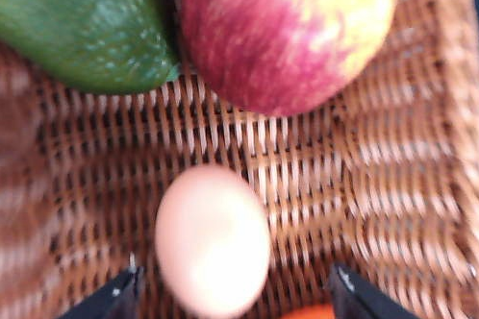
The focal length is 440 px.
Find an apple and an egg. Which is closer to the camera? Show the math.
Apple: pixel (284, 20), depth: about 12.4 cm
Egg: pixel (212, 226), depth: about 15.5 cm
Compare the depths: 12.4 < 15.5
Closer: apple
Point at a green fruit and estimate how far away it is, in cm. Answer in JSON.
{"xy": [79, 8], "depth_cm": 13.4}
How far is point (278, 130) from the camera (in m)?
0.198
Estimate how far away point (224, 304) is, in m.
0.160
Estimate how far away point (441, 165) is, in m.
0.161
